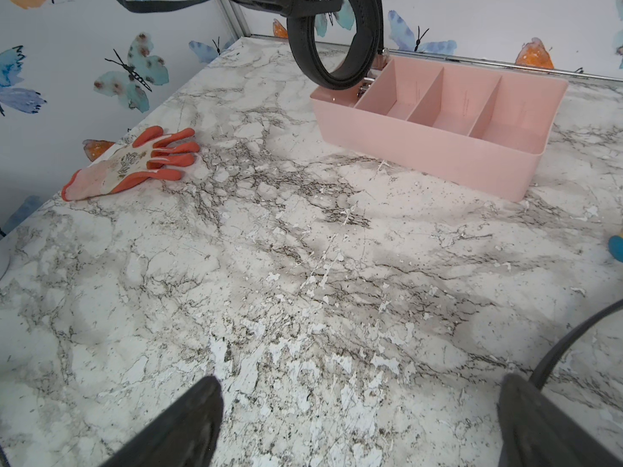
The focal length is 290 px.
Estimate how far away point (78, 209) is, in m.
0.469
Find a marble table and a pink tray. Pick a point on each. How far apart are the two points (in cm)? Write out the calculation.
Marble table: at (296, 286), depth ≈ 32.3 cm
Pink tray: at (428, 156), depth ≈ 34.4 cm
Gap in the image plane ≈ 20.9 cm
Depth gap = 34.4 - 32.3 = 2.1 cm
Straight-line distance = √(gap in the image plane² + depth gap²) = √(20.9² + 2.1²) = 21.0 cm
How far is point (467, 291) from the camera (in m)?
0.285
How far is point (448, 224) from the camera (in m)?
0.327
